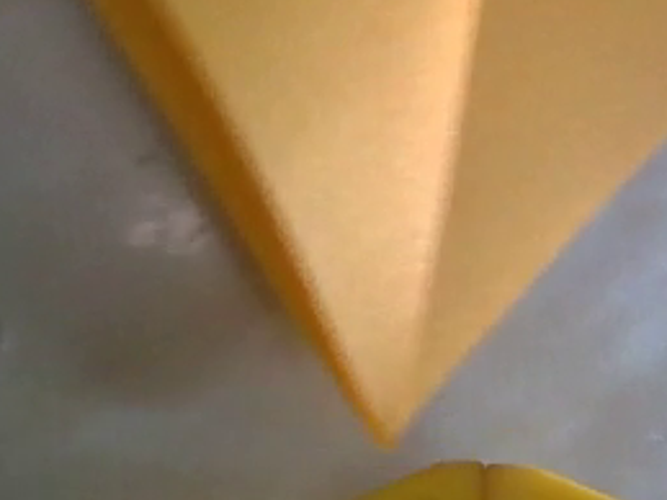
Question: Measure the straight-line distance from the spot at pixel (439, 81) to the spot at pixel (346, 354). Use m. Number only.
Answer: 0.026

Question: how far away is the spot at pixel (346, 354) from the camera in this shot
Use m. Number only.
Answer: 0.093

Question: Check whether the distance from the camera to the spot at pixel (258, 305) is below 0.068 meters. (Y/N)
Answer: N

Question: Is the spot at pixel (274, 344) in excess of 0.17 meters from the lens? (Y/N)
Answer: N

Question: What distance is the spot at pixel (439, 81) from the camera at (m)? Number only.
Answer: 0.091

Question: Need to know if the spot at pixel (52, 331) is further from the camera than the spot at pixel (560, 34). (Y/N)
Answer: N

